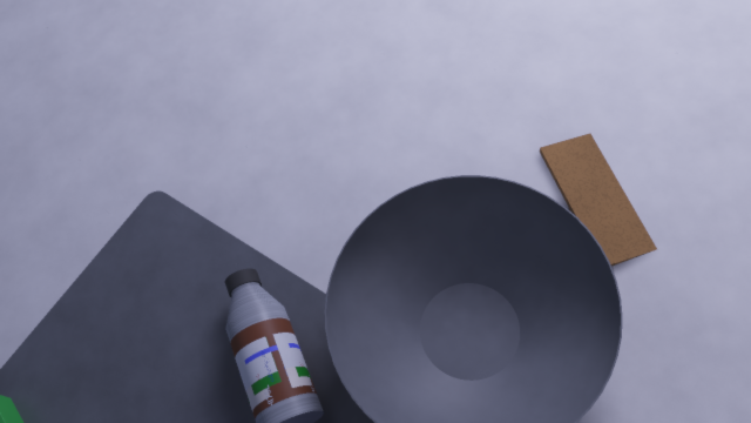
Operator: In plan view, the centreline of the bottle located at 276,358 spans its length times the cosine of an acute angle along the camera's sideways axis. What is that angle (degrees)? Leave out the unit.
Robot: 67
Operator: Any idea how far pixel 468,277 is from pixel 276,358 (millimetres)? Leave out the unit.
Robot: 183
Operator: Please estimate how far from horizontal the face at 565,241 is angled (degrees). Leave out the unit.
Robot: 55
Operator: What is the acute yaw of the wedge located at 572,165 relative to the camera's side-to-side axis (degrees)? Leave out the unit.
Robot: 71
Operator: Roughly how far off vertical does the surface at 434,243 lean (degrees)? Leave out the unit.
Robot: 53
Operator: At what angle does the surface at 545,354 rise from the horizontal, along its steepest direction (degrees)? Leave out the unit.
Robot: 33
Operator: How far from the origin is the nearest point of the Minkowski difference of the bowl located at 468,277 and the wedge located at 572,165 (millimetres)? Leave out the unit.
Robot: 46
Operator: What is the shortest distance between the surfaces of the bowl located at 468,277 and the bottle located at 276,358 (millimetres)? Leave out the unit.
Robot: 37
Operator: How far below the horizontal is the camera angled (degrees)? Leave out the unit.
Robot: 64
